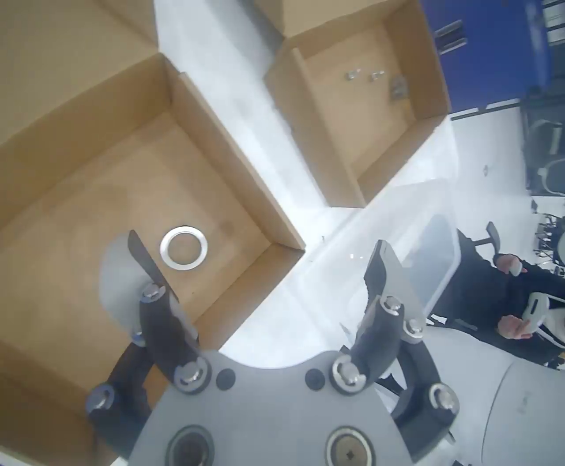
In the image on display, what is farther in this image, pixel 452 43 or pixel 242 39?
pixel 452 43

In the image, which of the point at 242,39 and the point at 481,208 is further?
the point at 481,208

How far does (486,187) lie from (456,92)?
244.9cm

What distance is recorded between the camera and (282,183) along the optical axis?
11.88 inches

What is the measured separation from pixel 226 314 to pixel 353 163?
1.008ft

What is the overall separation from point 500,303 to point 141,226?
1.403 m

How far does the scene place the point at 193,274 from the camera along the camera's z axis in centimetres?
25.0

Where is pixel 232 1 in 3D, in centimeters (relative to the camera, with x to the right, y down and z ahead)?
(-5.1, -28.5, 24.0)

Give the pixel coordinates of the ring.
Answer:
(182,247)

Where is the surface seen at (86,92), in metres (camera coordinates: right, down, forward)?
(-0.139, -0.104, 0.145)

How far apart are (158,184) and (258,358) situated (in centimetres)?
27.4

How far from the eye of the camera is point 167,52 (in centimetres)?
21.4

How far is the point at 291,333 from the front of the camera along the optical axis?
0.338 m

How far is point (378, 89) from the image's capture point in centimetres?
37.2

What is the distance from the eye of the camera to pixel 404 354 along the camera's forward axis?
7.8 centimetres

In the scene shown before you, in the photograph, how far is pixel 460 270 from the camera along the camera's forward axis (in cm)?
100.5

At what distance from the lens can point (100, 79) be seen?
14.5 cm

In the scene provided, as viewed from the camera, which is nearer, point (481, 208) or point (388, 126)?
point (388, 126)
